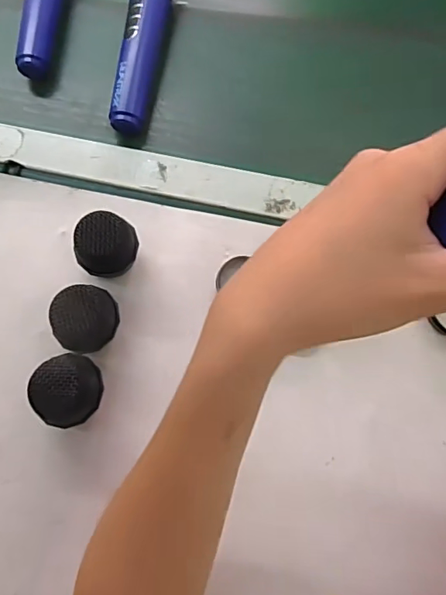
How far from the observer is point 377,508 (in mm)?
384

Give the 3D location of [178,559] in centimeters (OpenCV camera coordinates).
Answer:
(-2.3, 12.8, 27.3)

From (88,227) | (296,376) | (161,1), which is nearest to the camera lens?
(88,227)

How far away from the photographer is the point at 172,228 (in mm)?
409

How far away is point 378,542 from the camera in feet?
1.249

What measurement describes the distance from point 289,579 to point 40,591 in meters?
0.169

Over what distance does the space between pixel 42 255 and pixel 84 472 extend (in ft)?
0.553

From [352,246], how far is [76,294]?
0.230 metres

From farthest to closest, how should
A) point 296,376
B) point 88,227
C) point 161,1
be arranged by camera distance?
point 161,1, point 296,376, point 88,227

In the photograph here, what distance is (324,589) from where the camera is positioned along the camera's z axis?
379 mm

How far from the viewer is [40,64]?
0.442 metres

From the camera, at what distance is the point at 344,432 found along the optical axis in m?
0.391

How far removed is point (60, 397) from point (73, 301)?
0.212ft

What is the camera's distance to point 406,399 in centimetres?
39.7

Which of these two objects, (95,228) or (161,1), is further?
(161,1)

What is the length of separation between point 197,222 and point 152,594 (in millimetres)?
251

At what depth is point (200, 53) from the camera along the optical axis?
0.509 m

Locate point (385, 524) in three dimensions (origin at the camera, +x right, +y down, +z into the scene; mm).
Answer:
(112, 153, 382)

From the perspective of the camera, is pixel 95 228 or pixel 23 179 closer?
pixel 95 228

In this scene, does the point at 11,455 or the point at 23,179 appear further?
the point at 23,179

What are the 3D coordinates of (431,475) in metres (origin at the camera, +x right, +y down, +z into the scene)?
(0.148, 0.122, 0.386)

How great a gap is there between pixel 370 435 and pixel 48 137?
1.209 feet

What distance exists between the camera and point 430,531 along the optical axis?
37.9 cm
